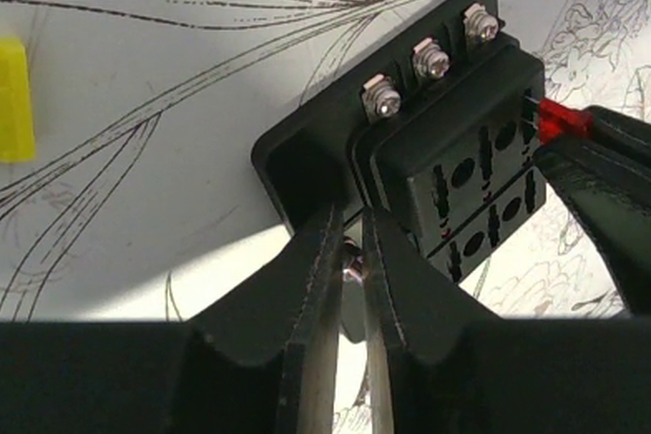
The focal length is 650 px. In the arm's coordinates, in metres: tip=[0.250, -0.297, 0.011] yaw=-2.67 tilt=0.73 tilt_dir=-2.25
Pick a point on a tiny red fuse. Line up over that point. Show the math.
Tiny red fuse: pixel (558, 120)
Where the gripper would land: (327, 218)
Offset right in the image ≈ 0.052 m
Offset up in the image ≈ 0.017 m
Image right, in the arm's axes = (cos(yaw), sin(yaw)) = (cos(-2.67), sin(-2.67)) = (-0.891, -0.454)
Image up, in the arm's axes = (-sin(yaw), cos(yaw)) = (0.454, -0.891)
Move = offset right × image right + offset up × image up = 0.052 × (-0.891, -0.454) + 0.017 × (0.454, -0.891) = (-0.039, -0.039) m
Target = tip + move = (0.250, -0.297) + (-0.039, -0.039) = (0.211, -0.336) m
Length of the move = √((-0.039)² + (-0.039)²) = 0.055 m
Lined up to begin with (within 0.02 m)? 0.055 ≥ 0.02, so no
